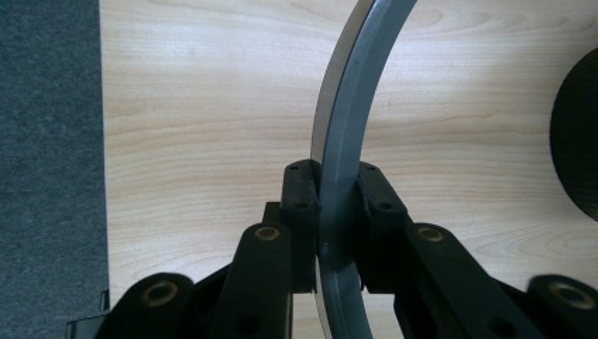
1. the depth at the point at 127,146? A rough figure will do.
The point at 127,146 sits about 25 centimeters away.
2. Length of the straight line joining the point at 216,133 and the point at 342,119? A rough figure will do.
Around 19 centimeters.
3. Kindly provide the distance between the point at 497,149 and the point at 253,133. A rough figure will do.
23 centimeters or so.
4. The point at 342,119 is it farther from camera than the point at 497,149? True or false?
False
